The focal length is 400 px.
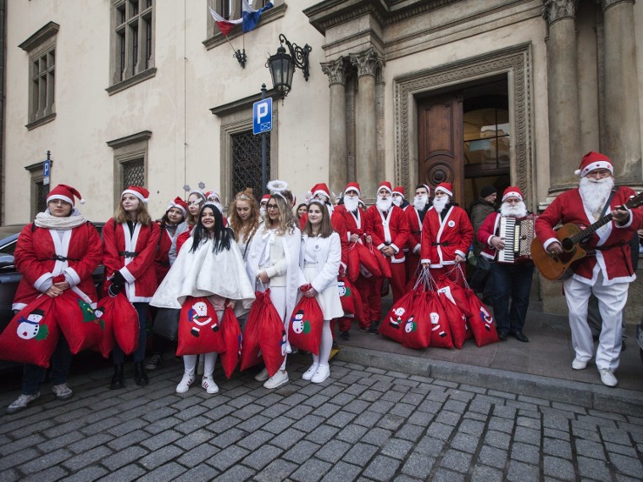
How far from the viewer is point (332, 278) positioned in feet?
12.7

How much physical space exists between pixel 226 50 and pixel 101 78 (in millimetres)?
6225

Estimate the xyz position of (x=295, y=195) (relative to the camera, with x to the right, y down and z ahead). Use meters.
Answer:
(-0.60, -1.05, 9.18)

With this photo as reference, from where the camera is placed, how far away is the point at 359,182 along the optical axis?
7.80 metres

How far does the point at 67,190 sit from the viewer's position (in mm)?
3682

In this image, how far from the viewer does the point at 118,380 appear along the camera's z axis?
3.74 m

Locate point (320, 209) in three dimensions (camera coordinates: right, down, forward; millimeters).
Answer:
(-7, -319, 4067)

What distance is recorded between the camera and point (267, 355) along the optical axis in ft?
11.8

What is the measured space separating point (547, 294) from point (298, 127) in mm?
6122

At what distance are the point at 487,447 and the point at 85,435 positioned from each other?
2722mm

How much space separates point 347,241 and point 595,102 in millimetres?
4320

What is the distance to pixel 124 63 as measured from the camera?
13558 millimetres

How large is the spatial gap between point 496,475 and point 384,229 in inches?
139

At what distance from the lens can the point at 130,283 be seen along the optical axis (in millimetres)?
3788

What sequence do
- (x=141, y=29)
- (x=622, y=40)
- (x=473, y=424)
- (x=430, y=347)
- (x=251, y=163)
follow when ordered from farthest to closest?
(x=141, y=29) > (x=251, y=163) > (x=622, y=40) > (x=430, y=347) > (x=473, y=424)

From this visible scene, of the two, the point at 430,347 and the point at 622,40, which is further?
the point at 622,40

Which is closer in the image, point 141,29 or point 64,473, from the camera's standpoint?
point 64,473

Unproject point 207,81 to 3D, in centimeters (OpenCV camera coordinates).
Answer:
(-309, -435, 1093)

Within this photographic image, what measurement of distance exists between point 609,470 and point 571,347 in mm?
2253

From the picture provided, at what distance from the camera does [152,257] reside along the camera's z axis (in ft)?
12.8

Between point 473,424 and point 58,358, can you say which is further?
point 58,358

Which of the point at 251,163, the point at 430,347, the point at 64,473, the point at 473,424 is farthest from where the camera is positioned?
the point at 251,163

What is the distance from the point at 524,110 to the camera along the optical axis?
649 cm
